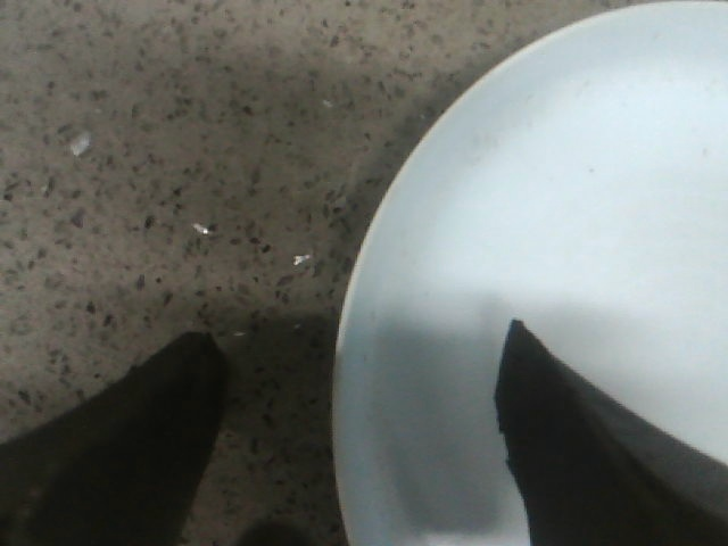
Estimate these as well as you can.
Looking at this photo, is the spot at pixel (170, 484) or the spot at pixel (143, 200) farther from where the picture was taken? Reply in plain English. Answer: The spot at pixel (143, 200) is the more distant one.
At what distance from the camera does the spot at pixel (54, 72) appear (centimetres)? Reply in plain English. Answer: It's 14 cm away.
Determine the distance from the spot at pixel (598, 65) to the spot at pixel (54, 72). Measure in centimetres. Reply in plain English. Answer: My estimate is 14 cm.
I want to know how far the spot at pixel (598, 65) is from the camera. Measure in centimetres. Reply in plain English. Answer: Approximately 15 cm.
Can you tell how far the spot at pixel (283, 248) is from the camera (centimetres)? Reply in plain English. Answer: 14 cm, roughly.
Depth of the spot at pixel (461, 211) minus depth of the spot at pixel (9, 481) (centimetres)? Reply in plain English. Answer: It's 7 cm farther away.
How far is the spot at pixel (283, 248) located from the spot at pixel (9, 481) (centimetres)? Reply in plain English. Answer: roughly 8 cm
